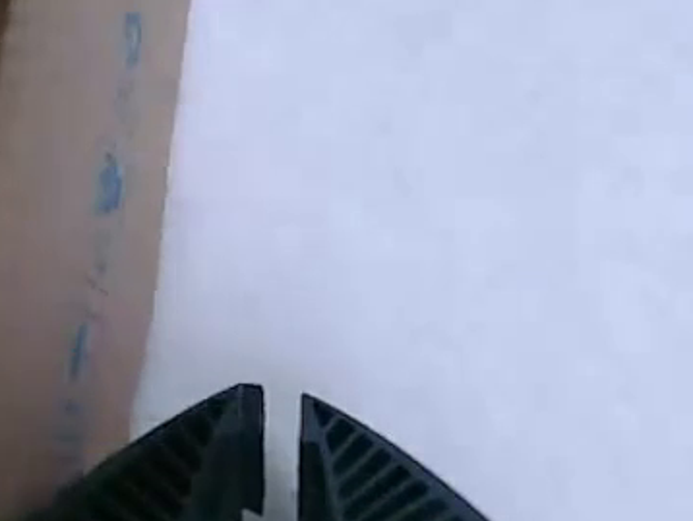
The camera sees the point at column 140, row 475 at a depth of 11 centimetres.
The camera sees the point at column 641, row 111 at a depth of 16 centimetres.
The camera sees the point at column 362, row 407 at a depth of 15 centimetres.
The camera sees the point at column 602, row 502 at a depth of 14 centimetres.
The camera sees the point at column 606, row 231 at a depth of 15 centimetres.
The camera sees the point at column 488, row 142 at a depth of 16 centimetres.
